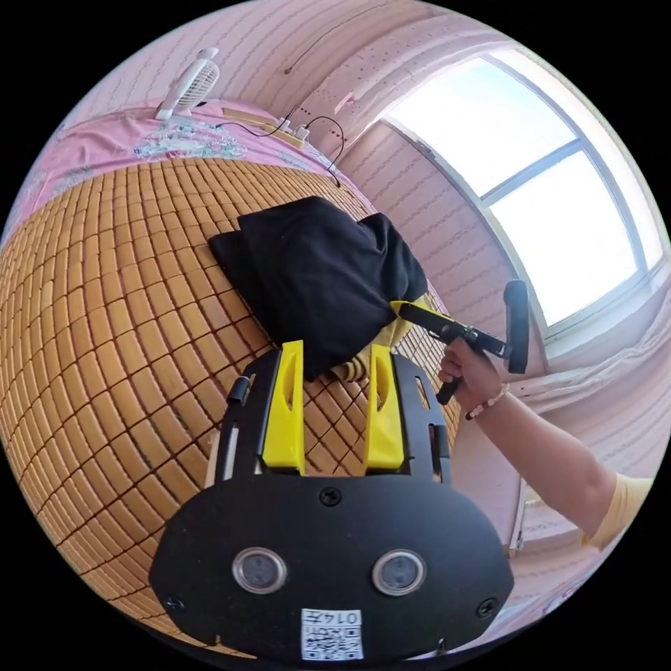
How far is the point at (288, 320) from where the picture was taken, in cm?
The camera is 20.0 centimeters from the point at (288, 320).
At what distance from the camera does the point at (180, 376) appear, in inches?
Roughly 5.2 inches from the viewpoint.
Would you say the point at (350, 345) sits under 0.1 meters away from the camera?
No
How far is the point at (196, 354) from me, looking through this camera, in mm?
I'd say 148 millimeters.
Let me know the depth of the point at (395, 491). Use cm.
Maybe 4.6 centimeters.
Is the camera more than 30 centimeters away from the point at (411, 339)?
Yes
